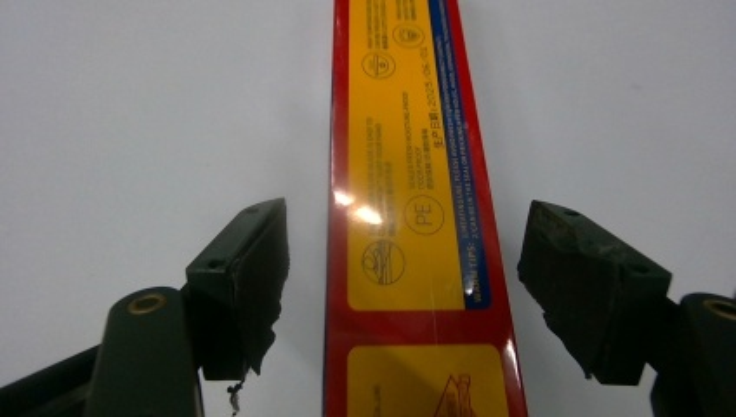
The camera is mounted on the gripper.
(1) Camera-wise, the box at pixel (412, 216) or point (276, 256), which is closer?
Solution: I'd say point (276, 256).
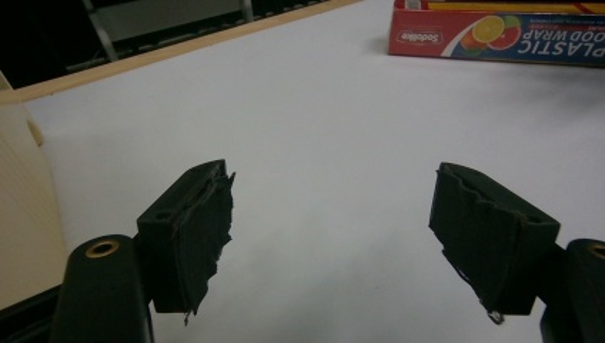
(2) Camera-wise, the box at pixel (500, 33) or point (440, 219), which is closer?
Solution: I'd say point (440, 219).
